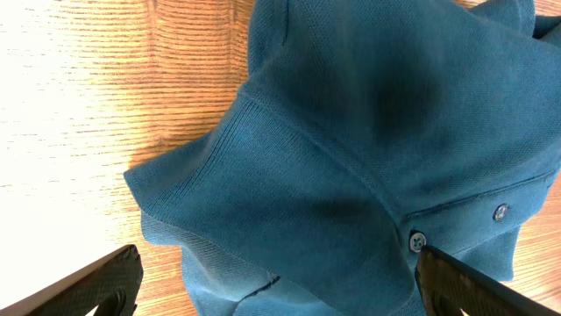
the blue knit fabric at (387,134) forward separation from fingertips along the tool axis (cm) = 5.6
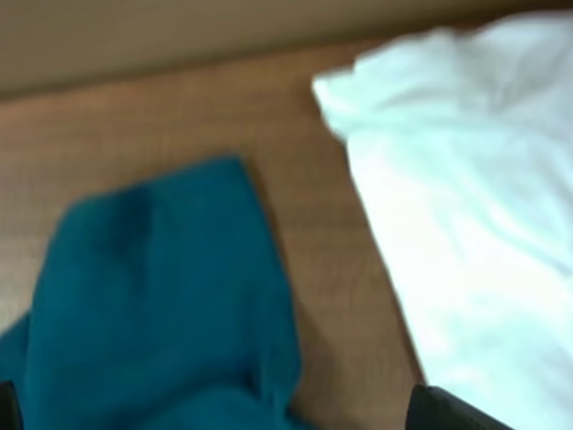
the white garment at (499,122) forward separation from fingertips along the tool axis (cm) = 17.9
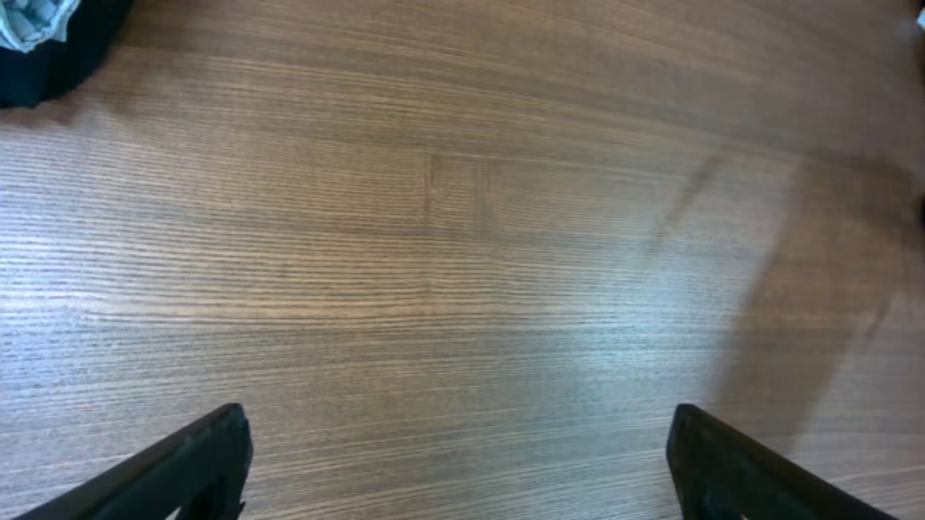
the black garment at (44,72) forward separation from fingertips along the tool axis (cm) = 13.5
